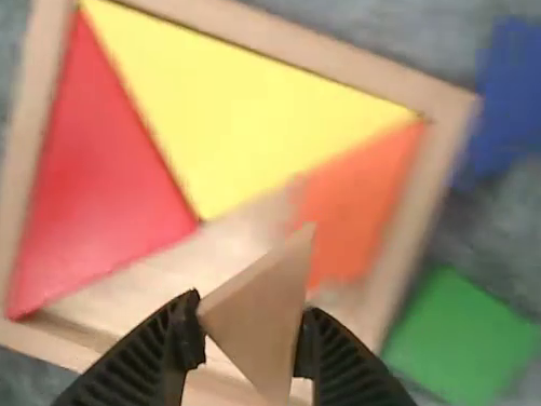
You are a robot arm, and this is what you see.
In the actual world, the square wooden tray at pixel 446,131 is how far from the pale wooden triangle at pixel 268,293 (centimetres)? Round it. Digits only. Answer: 7
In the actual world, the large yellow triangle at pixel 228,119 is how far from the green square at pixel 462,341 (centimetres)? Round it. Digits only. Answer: 10
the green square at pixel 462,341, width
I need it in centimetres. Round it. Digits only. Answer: 4
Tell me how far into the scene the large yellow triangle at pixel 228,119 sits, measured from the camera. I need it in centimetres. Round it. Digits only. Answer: 14
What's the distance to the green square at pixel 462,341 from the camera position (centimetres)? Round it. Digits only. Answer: 16
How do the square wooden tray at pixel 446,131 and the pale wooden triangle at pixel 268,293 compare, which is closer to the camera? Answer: pale wooden triangle
